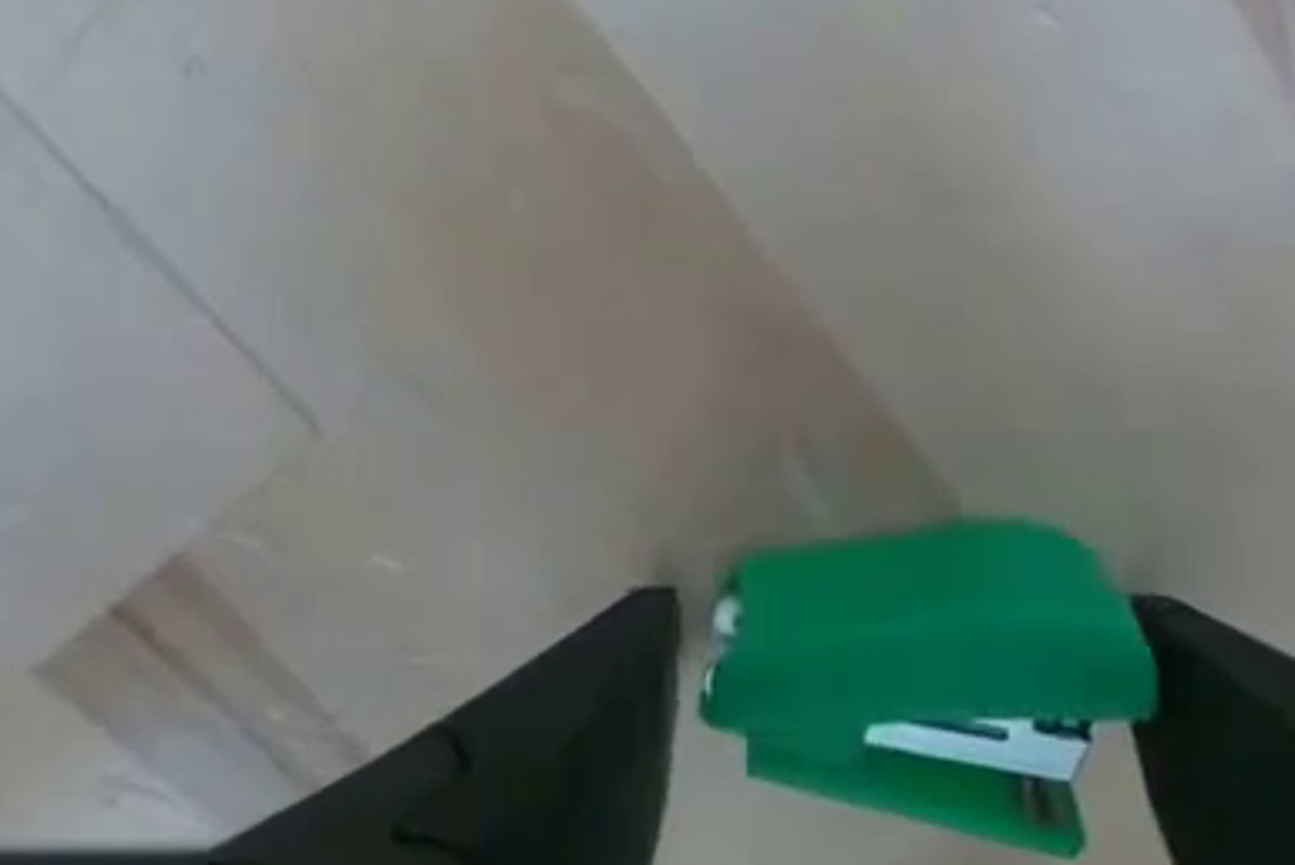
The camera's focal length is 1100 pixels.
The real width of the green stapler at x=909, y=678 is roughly 1.1 in.
